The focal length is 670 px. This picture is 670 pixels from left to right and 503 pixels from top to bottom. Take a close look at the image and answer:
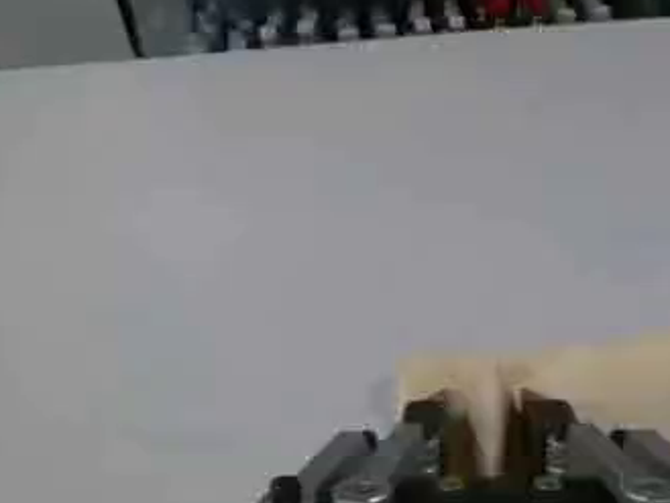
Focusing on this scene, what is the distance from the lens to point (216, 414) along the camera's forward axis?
0.25 metres

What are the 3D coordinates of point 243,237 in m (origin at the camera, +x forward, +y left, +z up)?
(0.352, 0.044, 0.007)

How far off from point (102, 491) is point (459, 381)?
123mm

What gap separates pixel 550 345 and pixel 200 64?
42.1 centimetres

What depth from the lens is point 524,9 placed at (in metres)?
1.28

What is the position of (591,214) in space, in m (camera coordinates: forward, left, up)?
(0.326, -0.131, 0.019)

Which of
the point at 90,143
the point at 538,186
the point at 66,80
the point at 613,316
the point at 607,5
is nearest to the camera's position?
the point at 613,316

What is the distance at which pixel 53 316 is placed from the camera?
0.32m

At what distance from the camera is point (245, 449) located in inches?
9.42

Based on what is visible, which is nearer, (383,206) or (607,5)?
(383,206)

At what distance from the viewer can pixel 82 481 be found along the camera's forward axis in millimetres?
239

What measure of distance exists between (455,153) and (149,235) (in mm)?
176

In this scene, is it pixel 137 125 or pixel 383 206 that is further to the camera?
pixel 137 125

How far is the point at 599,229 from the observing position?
31.5cm

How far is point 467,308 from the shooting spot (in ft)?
0.92

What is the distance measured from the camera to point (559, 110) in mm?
428

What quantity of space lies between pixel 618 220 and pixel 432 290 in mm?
105

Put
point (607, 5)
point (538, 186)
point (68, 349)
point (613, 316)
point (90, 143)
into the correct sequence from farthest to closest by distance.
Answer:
point (607, 5)
point (90, 143)
point (538, 186)
point (68, 349)
point (613, 316)

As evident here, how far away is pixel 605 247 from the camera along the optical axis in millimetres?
302

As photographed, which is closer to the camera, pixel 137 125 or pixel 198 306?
pixel 198 306

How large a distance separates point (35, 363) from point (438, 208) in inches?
7.67

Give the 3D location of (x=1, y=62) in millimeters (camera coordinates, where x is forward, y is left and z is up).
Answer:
(2000, 894, 517)

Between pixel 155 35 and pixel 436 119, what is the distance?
101.5cm
